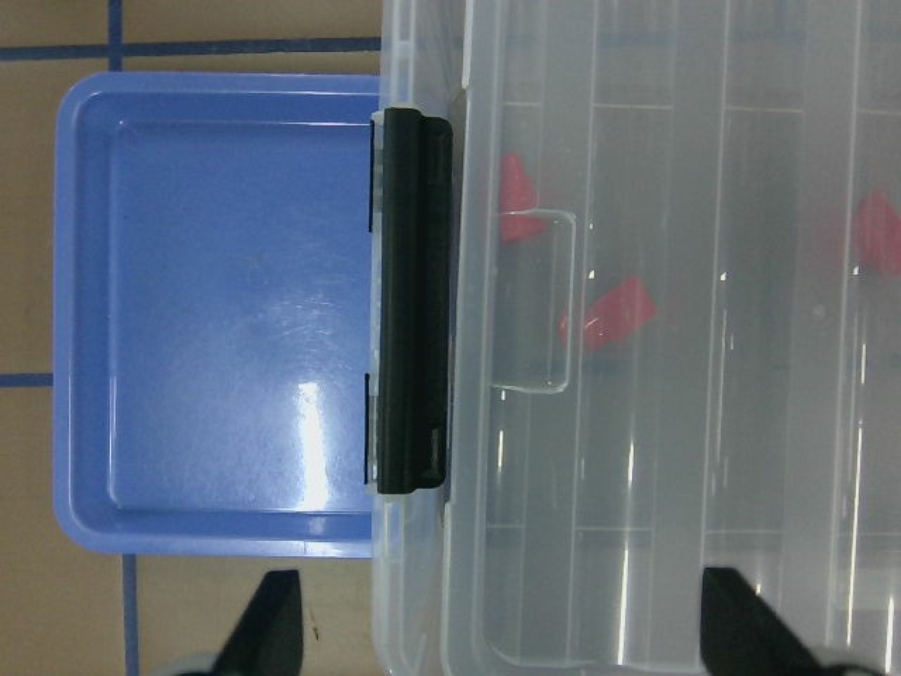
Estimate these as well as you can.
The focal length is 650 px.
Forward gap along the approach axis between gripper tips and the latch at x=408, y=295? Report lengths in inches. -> About 5.7in along the axis.
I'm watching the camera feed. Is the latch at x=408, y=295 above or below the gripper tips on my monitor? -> In the 2D image, the latch at x=408, y=295 is above the gripper tips.
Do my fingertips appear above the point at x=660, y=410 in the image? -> No.
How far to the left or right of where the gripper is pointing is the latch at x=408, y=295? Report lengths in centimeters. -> 3.3cm left or so.
